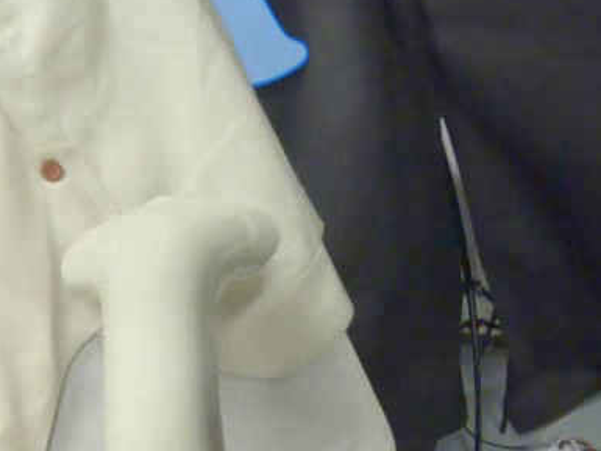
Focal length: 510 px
is the point at (414,429) more distant from the lens than the point at (423,3)
Reply YES or NO.
Answer:
YES
farther from camera: the point at (578,191) or the point at (161,166)?
Answer:
The point at (578,191)
Report the depth value at the point at (451,94).
Answer:
0.929 m
Depth of the point at (581,331) from the viewer?
Answer:
1.065 m
What's the z-distance of the point at (80,67) from the camera?
Answer:
0.290 m
I need the actual distance from the point at (423,3) to the point at (451,94), not the on-screen one.
Answer:
0.202 m
